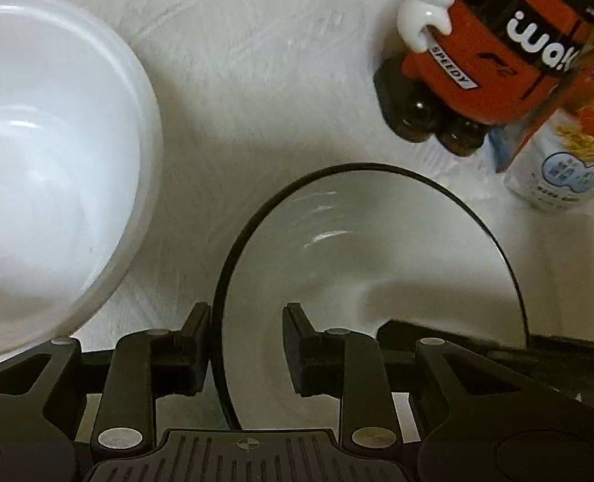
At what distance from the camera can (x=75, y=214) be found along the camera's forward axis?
0.620ft

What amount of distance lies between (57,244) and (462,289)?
19.5 cm

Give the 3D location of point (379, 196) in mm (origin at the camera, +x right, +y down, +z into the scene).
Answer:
(37, -19, 188)

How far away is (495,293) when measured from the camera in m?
0.188

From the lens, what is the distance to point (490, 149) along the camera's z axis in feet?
1.043

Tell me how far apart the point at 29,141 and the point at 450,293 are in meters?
0.225

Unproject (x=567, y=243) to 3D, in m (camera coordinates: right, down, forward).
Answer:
(0.235, 0.006, 0.319)

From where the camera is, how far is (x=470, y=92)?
0.229 metres

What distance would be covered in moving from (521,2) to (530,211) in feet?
0.602

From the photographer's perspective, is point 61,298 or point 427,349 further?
point 61,298

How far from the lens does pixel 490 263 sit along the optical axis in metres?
0.188

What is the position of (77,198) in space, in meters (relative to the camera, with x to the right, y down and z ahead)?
(-0.107, -0.020, 0.192)

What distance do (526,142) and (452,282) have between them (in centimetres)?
13.8

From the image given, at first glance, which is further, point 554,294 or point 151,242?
point 554,294

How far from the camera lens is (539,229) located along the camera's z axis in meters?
0.310

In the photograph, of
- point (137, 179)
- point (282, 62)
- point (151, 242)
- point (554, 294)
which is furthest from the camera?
point (554, 294)

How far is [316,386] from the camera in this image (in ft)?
0.345

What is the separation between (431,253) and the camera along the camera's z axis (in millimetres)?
200

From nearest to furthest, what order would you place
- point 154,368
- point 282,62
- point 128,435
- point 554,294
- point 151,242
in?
1. point 128,435
2. point 154,368
3. point 151,242
4. point 282,62
5. point 554,294

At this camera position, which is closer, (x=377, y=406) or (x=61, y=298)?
(x=377, y=406)

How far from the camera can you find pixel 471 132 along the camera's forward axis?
11.54 inches

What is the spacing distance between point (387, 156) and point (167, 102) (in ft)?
0.466

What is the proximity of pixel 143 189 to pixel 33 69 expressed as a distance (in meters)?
0.093
